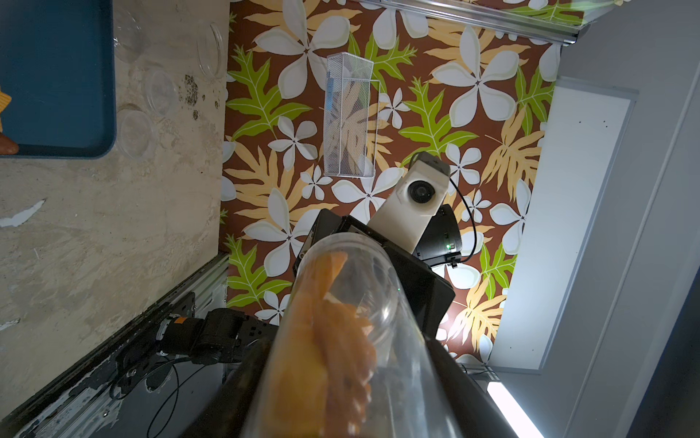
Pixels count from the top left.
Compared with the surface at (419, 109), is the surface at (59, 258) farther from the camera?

no

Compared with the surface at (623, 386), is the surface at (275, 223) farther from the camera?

no

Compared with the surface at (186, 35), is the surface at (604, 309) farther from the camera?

yes

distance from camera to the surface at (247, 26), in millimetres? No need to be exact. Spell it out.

six hundred sixty-eight millimetres

